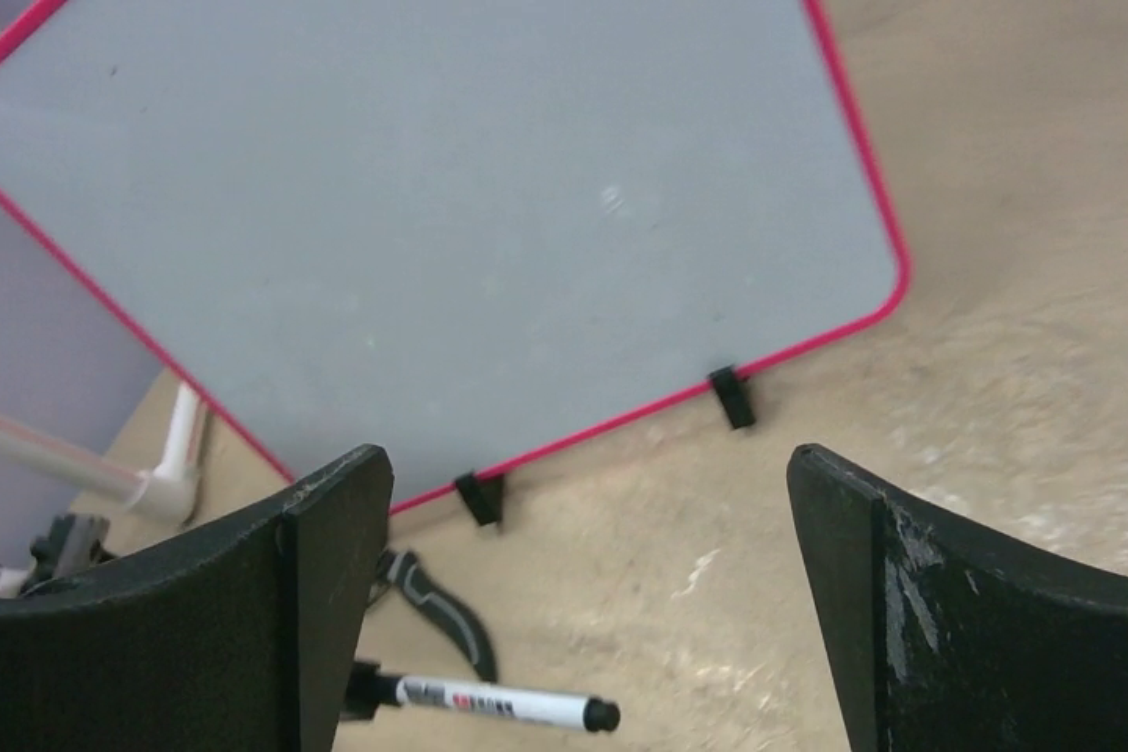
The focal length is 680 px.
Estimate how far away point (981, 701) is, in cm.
8.2
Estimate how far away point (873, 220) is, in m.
0.280
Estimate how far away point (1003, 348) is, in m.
0.292
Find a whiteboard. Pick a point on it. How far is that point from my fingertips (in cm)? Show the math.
Where the fingertips would meet: pixel (588, 506), depth ≈ 14.8 cm
Whiteboard: pixel (444, 218), depth ≈ 29.4 cm
Ahead = object depth − fingertip depth = 29.4 − 14.8 = 14.6 cm
Right of the fingertips ≈ -6.4 cm
Down from the fingertips ≈ -9.8 cm
Distance = √(ahead² + right² + down²) = √(14.6² + (-6.4)² + (-9.8)²) = 18.7 cm
